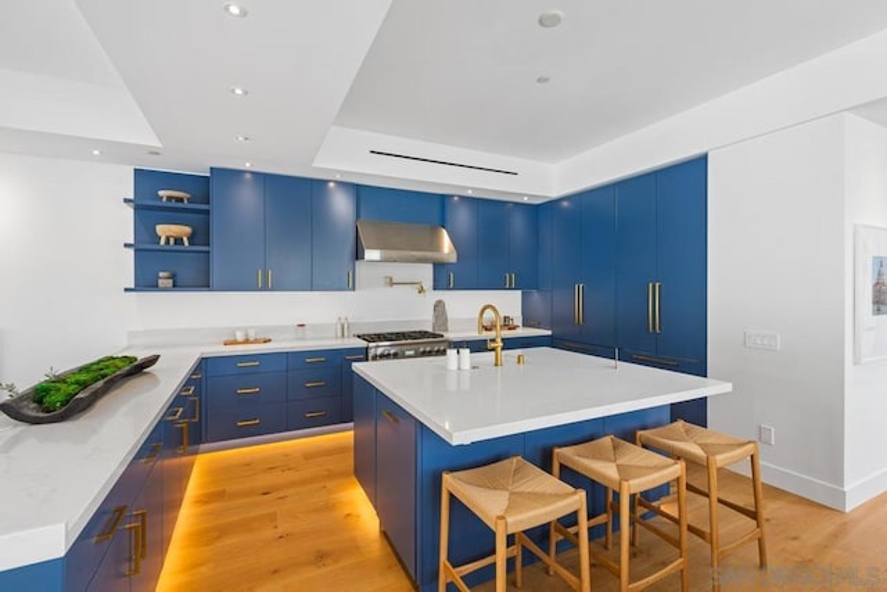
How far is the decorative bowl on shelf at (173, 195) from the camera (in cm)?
359.8
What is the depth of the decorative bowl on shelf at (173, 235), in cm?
357.5
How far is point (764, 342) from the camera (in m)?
2.924
